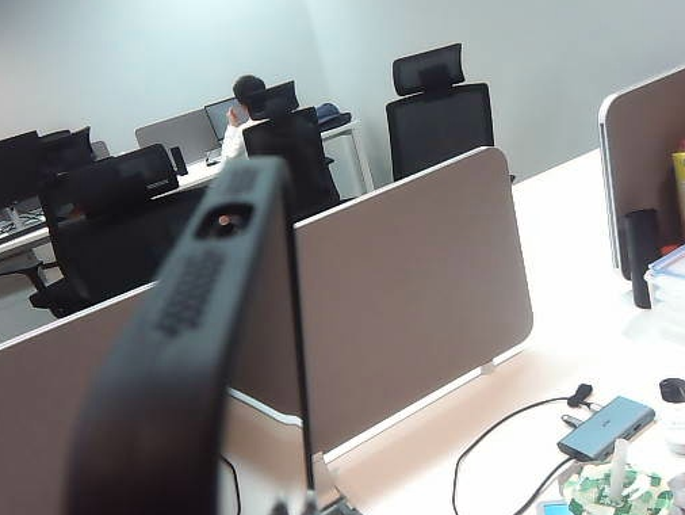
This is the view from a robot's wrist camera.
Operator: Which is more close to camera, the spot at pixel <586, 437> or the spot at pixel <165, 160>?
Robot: The spot at pixel <586, 437>
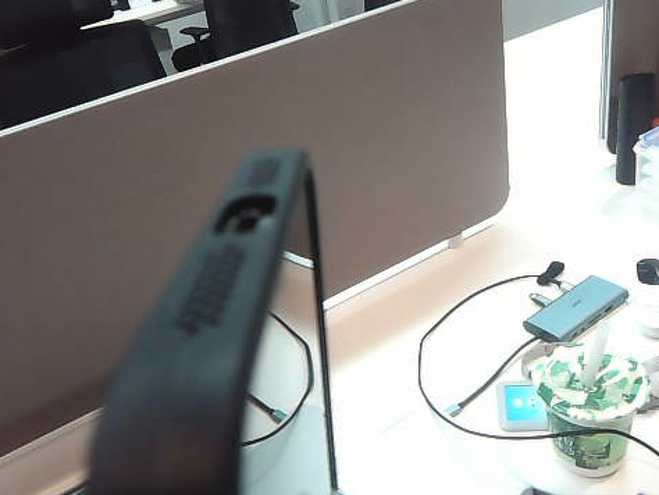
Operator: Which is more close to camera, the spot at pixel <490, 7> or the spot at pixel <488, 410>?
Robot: The spot at pixel <488, 410>
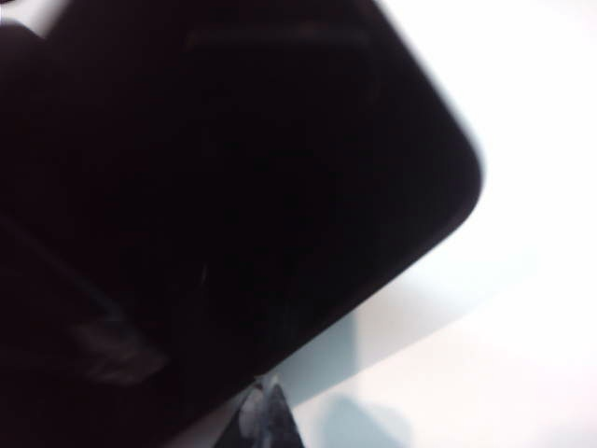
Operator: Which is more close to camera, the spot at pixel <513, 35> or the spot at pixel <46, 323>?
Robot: The spot at pixel <46, 323>
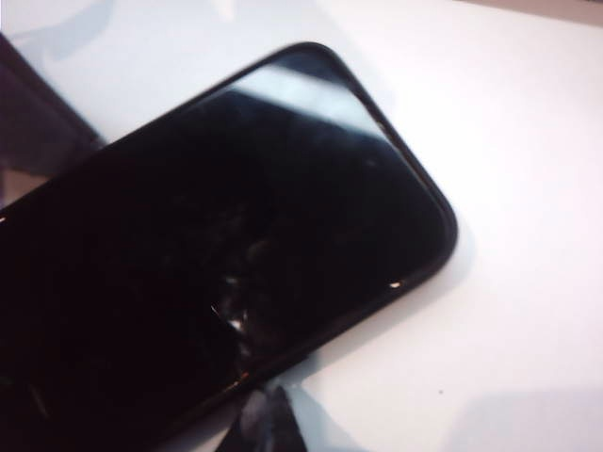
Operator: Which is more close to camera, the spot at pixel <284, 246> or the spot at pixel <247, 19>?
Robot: The spot at pixel <284, 246>
